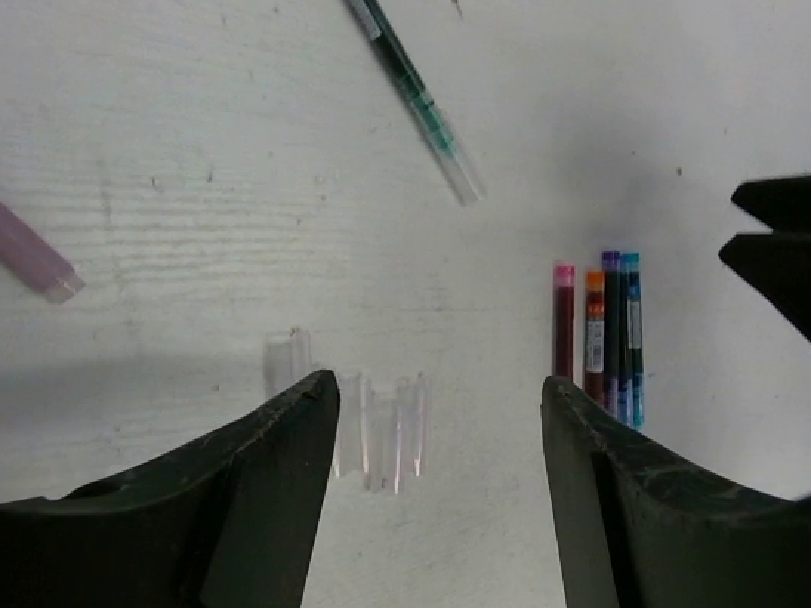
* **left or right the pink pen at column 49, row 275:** Left.
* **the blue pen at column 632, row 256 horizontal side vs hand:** Right.
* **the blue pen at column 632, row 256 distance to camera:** 0.36 m.
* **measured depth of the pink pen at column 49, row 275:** 0.17 m.
